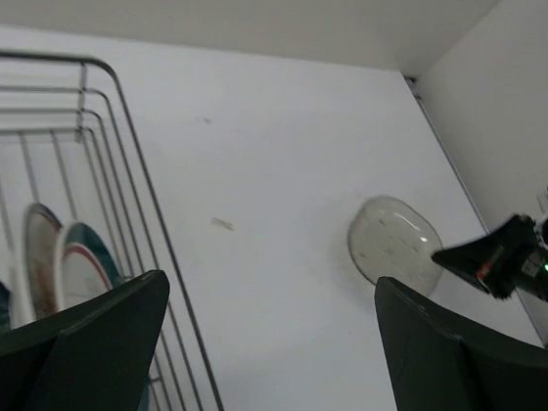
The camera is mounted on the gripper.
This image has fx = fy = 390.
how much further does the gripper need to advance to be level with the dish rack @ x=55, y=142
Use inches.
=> 11.3 in
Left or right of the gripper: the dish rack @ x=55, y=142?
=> left
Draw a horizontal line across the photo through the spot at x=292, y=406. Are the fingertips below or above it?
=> above
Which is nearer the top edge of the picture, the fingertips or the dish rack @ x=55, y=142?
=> the dish rack @ x=55, y=142
